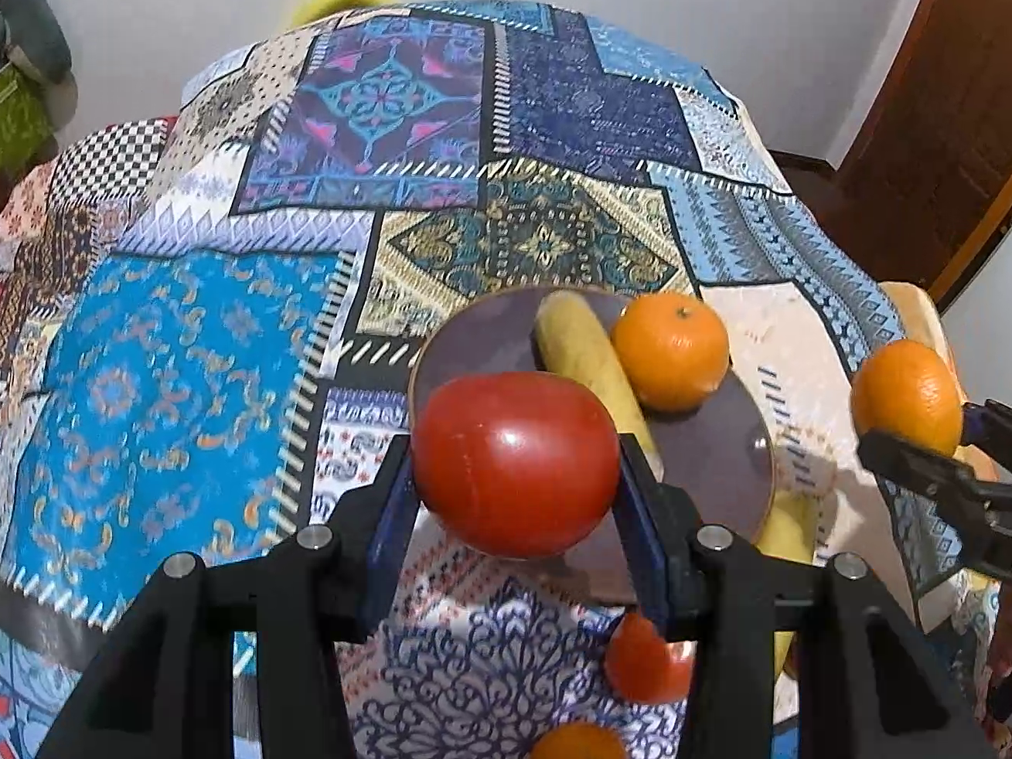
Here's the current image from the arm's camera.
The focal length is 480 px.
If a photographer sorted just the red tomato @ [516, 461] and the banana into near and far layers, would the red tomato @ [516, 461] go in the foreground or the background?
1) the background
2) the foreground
2)
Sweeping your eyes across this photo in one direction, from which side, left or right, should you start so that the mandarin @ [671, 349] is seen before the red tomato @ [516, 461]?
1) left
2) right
2)
